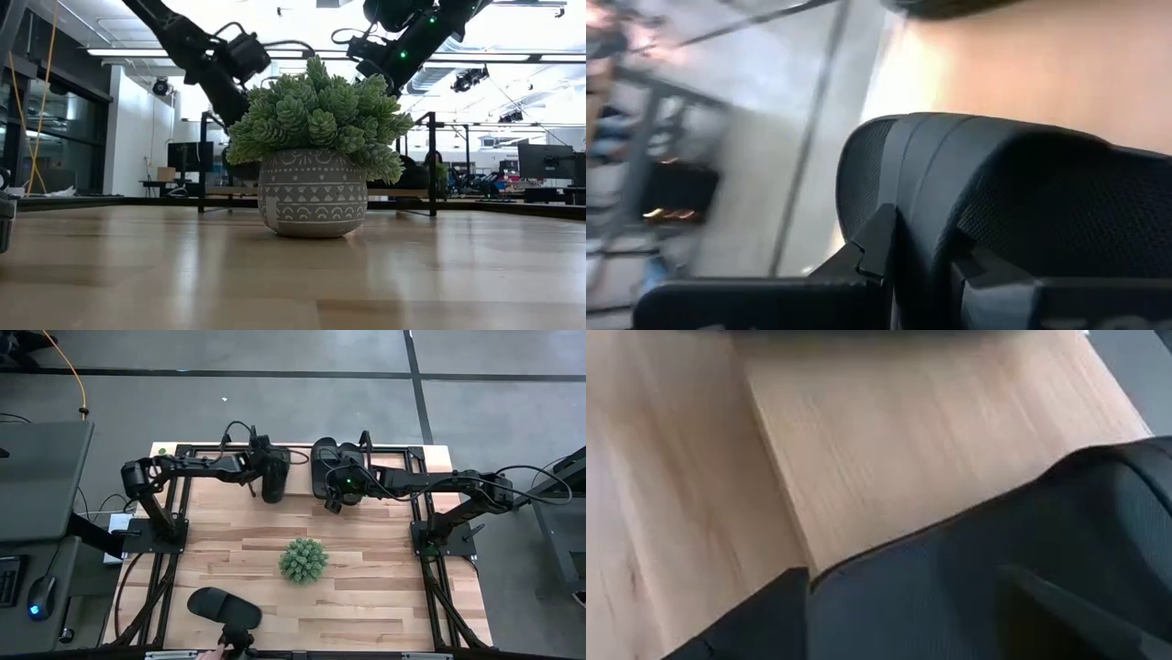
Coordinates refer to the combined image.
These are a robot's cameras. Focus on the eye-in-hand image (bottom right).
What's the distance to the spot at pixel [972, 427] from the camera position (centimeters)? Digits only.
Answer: 26.9
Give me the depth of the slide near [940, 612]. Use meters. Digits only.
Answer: 0.188
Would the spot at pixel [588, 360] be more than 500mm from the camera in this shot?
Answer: no
